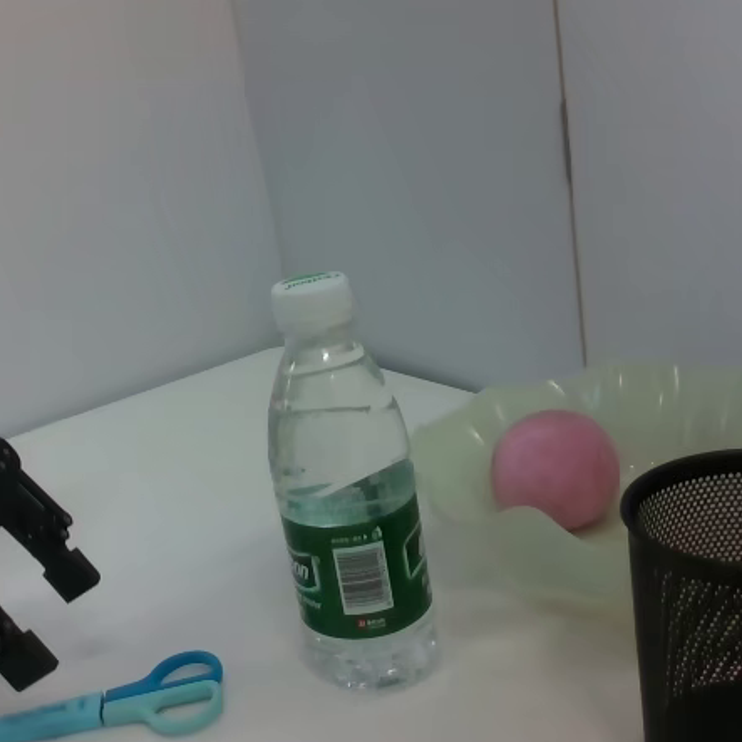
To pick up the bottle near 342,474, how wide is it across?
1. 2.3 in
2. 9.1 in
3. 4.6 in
1. 2.3 in
